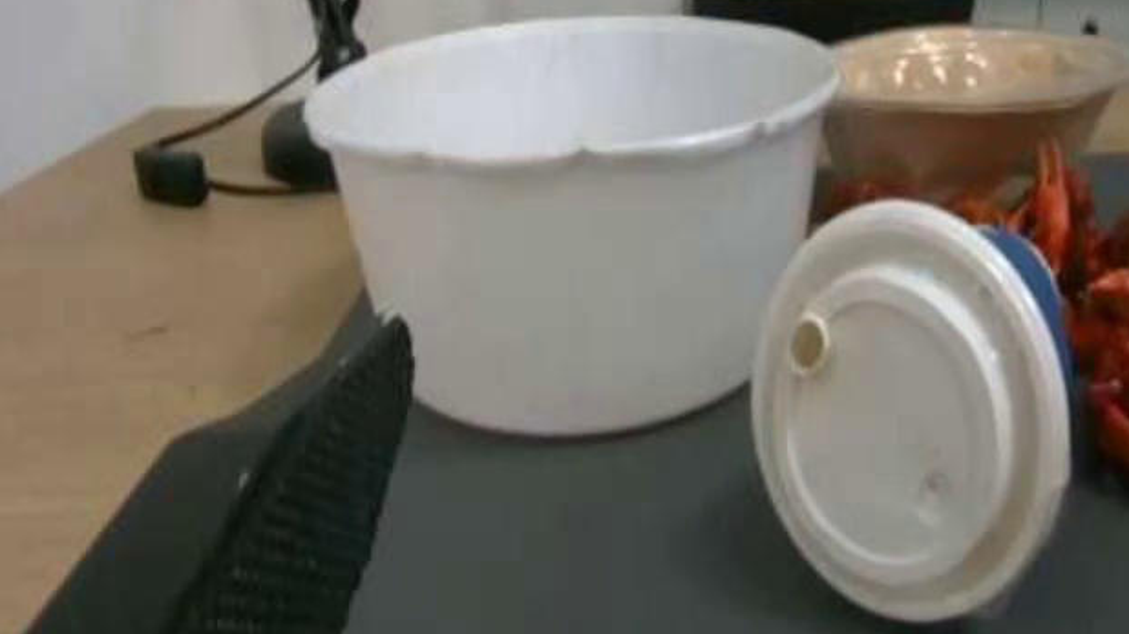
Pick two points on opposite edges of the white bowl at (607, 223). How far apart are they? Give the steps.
Physical span ≈ 17.1 cm
Opposite edges: (357, 244), (807, 207)
Apparent span = sqrt((807 - 357)^2 + (244 - 207)^2) = 452 px
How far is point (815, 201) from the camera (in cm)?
48.6
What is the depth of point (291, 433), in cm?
9.0
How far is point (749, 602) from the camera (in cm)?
25.9
